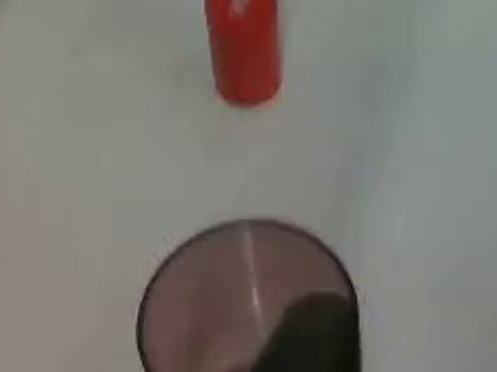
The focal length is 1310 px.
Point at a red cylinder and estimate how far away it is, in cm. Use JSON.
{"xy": [242, 1], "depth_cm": 52.3}
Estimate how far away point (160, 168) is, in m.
0.549
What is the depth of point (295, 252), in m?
0.429
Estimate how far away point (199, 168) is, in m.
0.550
